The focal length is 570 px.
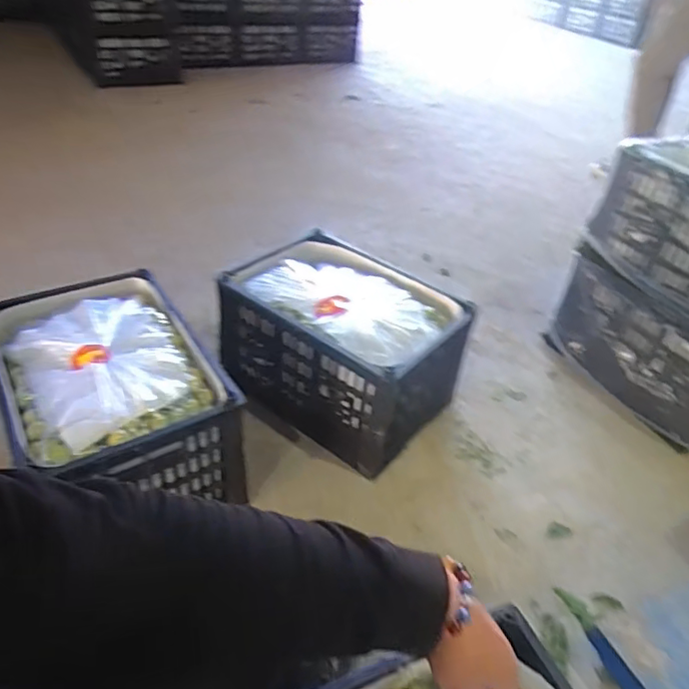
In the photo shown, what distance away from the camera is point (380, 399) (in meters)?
1.102

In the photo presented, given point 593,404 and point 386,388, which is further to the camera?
point 593,404

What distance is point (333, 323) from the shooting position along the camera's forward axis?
3.915 feet

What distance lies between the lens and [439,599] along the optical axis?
45.2cm

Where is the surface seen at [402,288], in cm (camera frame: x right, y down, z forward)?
(13.4, -13.0, 133.4)

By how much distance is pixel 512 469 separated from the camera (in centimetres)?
127.5

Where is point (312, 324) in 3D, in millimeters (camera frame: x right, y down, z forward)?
(-66, -41, 1201)

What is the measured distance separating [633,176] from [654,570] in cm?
85.7

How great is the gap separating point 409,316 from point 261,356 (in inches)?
13.92

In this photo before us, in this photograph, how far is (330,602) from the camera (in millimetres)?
442

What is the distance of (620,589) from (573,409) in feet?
1.694

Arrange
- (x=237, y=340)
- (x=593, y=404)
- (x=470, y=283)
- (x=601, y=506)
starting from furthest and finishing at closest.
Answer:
(x=470, y=283) > (x=593, y=404) > (x=237, y=340) > (x=601, y=506)

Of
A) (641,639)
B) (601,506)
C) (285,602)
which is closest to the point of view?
(285,602)

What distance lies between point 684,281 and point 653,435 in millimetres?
393

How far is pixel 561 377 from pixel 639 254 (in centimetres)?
39.5

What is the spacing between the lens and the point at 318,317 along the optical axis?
1.220 meters

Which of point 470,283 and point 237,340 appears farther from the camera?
point 470,283

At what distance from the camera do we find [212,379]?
3.338 ft

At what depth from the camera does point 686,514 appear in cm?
123.4

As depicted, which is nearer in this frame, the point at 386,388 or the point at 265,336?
the point at 386,388

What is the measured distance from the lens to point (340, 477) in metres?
1.247

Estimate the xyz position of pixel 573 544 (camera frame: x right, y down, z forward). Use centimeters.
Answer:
(45.5, 39.7, 113.8)

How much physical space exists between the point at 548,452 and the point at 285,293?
71.1 cm
